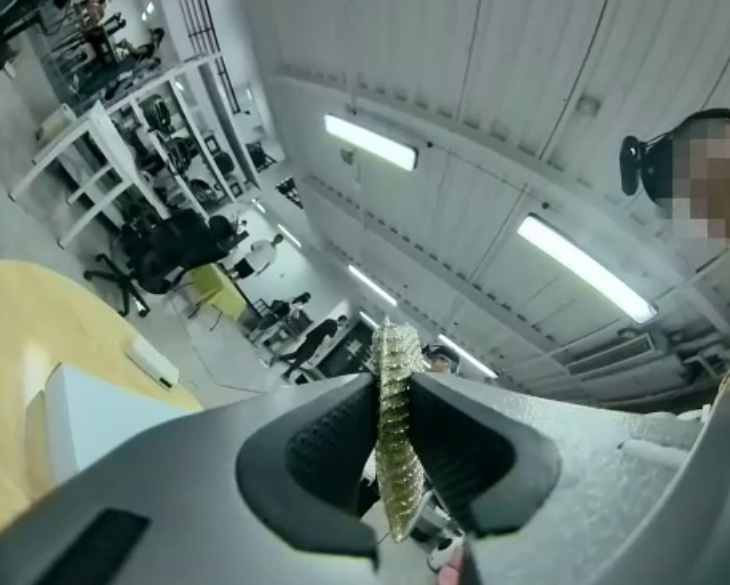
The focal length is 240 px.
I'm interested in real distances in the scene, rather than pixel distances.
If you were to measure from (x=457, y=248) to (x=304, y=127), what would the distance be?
9.778 ft

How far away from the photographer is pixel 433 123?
5.313ft

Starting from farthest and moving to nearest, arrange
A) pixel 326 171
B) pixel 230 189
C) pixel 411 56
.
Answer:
pixel 326 171
pixel 230 189
pixel 411 56

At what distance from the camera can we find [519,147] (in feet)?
4.647

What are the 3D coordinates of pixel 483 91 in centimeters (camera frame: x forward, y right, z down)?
(128.0, 84.7, -146.1)

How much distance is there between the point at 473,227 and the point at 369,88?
1.862m

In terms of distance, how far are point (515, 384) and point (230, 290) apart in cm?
541.4

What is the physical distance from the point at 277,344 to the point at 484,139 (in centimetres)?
605.5

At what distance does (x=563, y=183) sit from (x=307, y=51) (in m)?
3.097

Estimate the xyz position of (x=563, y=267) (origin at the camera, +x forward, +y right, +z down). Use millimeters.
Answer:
(1885, 1894, -181)

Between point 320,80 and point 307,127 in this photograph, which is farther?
point 307,127

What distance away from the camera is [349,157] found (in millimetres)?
2456

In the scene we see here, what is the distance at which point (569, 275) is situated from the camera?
188.8 cm

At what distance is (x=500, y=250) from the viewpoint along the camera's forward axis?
234.7 cm

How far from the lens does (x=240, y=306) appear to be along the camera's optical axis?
351.8cm

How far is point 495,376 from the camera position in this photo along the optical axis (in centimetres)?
398.7

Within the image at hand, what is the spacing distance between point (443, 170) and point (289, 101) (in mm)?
2734

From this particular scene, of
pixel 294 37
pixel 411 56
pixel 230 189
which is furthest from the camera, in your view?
pixel 230 189

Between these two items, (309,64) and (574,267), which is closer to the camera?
(574,267)

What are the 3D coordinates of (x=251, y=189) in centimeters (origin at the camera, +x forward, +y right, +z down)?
(349.0, -183.3, -157.1)

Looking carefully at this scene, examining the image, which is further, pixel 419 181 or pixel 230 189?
pixel 230 189

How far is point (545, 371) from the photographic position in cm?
332.6

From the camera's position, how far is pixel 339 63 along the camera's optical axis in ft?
6.270
